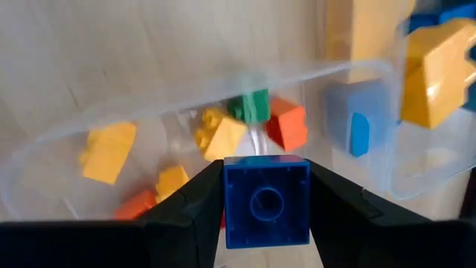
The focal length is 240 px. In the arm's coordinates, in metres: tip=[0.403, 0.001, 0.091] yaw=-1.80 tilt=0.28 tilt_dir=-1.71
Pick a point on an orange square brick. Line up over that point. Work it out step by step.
Orange square brick: pixel (286, 129)
Spot straight below the gripper: (260, 175)
Error right in the picture ≈ 0.046 m
Error up in the picture ≈ -0.003 m
Picture right, in the arm's axes = (cos(yaw), sin(yaw)) = (cos(-1.80), sin(-1.80)) = (-0.227, -0.974)
Picture up, in the arm's axes = (-sin(yaw), cos(yaw)) = (0.974, -0.227)
Move = error right · picture right + error up · picture up = 0.046 · (-0.227, -0.974) + (-0.003) · (0.974, -0.227) = (-0.013, -0.044) m
New position = tip + move = (0.403, 0.001) + (-0.013, -0.044) = (0.390, -0.043) m
Distance to move = √((-0.013)² + (-0.044)²) = 0.046 m
Already lined up (within 0.02 m)? 0.046 ≥ 0.02, so no
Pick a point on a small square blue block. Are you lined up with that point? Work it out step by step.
Small square blue block: pixel (265, 179)
Spot straight below the gripper: (260, 175)
Error right in the picture ≈ -0.005 m, after correcting for the viewing angle (in raw pixels, the point is right of the landing spot)
Error up in the picture ≈ 0.008 m
Picture right, in the arm's axes = (cos(yaw), sin(yaw)) = (cos(-1.80), sin(-1.80)) = (-0.227, -0.974)
Picture up, in the arm's axes = (-sin(yaw), cos(yaw)) = (0.974, -0.227)
Move = error right · picture right + error up · picture up = -0.005 · (-0.227, -0.974) + 0.008 · (0.974, -0.227) = (0.009, 0.003) m
New position = tip + move = (0.403, 0.001) + (0.009, 0.003) = (0.412, 0.004) m
Distance to move = √(0.009² + 0.003²) = 0.009 m
Lined up (within 0.02 m)? 0.009 < 0.02, so yes
